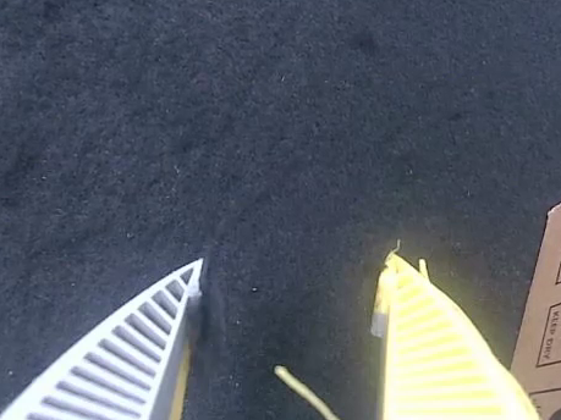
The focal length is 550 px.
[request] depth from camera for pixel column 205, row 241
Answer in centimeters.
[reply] 19.3 cm
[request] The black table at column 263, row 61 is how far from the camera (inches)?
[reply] 9.0 in
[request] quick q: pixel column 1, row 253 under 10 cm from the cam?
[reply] no
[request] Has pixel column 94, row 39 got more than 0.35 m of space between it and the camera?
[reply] no
